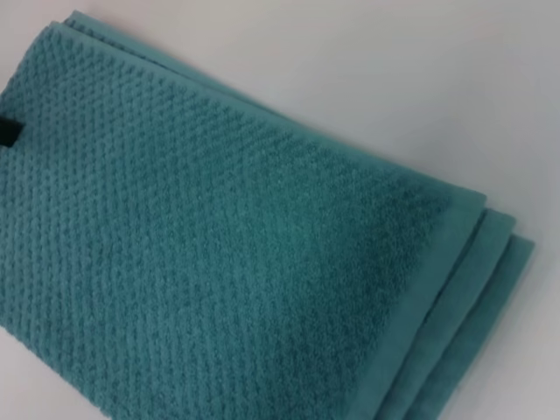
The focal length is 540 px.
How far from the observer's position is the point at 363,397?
0.259m

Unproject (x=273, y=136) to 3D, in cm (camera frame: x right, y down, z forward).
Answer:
(0.4, -3.6, 28.5)

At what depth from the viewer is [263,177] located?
283 millimetres

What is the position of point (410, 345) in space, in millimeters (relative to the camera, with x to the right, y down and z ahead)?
(68, 66, 258)

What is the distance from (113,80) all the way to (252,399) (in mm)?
189

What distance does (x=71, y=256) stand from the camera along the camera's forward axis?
305 millimetres

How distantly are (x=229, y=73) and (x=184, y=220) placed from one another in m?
0.084

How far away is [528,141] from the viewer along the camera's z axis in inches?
10.44

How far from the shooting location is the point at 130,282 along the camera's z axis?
0.956 ft

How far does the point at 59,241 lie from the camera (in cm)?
30.9

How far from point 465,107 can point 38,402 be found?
0.275m

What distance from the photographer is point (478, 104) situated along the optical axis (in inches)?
10.67

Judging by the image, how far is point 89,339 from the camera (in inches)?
11.45

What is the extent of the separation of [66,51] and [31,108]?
0.129ft

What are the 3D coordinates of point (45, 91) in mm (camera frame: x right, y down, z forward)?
(-128, -66, 318)

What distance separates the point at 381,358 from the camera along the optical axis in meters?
0.260

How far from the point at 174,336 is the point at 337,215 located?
0.104 m

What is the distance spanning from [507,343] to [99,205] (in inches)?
8.72
